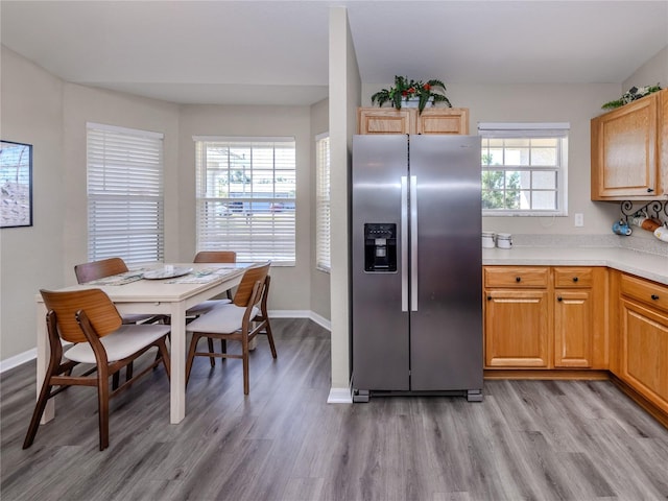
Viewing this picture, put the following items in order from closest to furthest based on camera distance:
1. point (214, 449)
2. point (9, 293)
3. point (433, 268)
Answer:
point (214, 449) < point (433, 268) < point (9, 293)

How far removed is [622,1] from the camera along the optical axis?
7.69 feet

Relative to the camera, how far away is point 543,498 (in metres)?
1.65

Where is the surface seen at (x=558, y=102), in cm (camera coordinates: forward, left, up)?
(349, -208, 136)

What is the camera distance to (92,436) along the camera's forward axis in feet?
6.98

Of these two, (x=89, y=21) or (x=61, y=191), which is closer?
(x=89, y=21)

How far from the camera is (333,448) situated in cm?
203

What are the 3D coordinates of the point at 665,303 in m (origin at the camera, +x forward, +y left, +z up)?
(2.14, -1.88, -0.30)

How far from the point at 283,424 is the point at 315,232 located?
8.38 ft

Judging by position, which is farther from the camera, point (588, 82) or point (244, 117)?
point (244, 117)

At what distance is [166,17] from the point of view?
2.63m

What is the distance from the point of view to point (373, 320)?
8.18 feet

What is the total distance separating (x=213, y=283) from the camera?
2.62m

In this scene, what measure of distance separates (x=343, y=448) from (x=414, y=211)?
4.75ft

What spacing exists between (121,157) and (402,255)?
3400 mm

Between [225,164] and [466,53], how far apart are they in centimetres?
288

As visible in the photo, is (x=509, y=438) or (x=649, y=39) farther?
(x=649, y=39)

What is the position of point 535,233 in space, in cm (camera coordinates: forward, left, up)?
(354, -189, 16)

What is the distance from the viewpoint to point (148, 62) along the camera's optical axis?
3.34 meters

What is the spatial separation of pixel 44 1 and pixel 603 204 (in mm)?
4633

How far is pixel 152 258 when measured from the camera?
441 cm

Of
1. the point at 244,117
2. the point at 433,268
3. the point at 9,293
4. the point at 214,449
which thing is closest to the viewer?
the point at 214,449

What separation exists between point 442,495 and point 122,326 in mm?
2196
